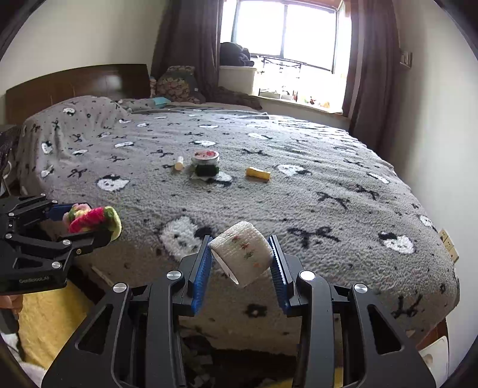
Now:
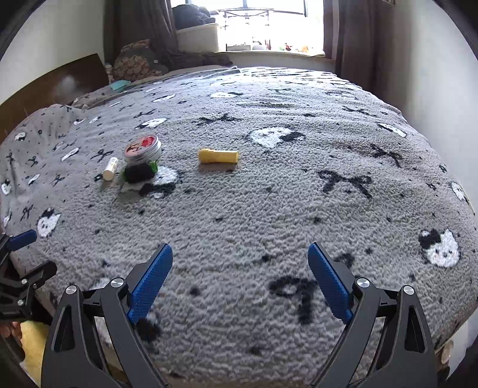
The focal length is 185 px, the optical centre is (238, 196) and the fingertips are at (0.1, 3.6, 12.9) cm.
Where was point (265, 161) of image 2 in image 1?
[286, 181]
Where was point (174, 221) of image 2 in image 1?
[232, 199]
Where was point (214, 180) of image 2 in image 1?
[255, 185]
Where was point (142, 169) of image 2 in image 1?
[211, 168]
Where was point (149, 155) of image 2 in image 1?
[212, 162]
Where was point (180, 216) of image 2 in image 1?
[236, 197]
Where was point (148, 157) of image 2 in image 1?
[211, 163]
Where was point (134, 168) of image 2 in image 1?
[205, 167]
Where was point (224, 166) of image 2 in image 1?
[261, 179]
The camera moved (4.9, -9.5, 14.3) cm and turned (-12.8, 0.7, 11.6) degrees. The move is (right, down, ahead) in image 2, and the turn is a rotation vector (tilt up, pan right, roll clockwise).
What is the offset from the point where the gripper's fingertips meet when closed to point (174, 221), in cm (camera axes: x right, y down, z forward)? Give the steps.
Match in image 1: (232, 199)
Lens distortion: small
With the camera's turn undone = (232, 199) rotated by (12.8, -0.7, -11.6) degrees = (226, 159)
Disparity in y = 159 - 221 = -62 px
Pixels from centre = 159 - 196 = -37 px
Depth = (focal length * move down - pixels from centre * move ahead) / disparity = (185 * (-9.5) - (-37) * 14.3) / (-62) = (-1757.5 - (-529.1)) / (-62) = -1228.4 / (-62) = 19.8 cm
Right of the camera: about -7.3 cm
Down from the camera: about 2.8 cm
From the fingertips = (right, down, depth) - fingertips = (-7.3, 2.8, 19.8) - (0.1, 3.6, 12.9) = (-7.4, -0.8, 6.9) cm
If I closed now, would that point be between the fingertips? no
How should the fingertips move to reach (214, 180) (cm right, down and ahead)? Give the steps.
Match in image 1: (255, 185)
Lens distortion: small
With the camera's turn undone = (255, 185) rotated by (12.8, -0.7, -11.6) degrees = (246, 139)
Disparity in y = 139 - 180 = -41 px
Pixels from centre = 139 - 196 = -57 px
Depth = (focal length * move down - pixels from centre * move ahead) / disparity = (185 * (-9.5) - (-57) * 14.3) / (-41) = (-1757.5 - (-815.1)) / (-41) = -942.4 / (-41) = 23.0 cm
Right of the camera = (x - centre x) * depth / focal length = (214 - 238) * 23.0 / 185 = -3.0 cm
Down from the camera = (y - centre y) * depth / focal length = (180 - 196) * 23.0 / 185 = -2.0 cm
From the fingertips = (right, down, depth) - fingertips = (-3.0, -2.0, 23.0) - (0.1, 3.6, 12.9) = (-3.1, -5.6, 10.1) cm
If I closed now, would that point be between the fingertips? no
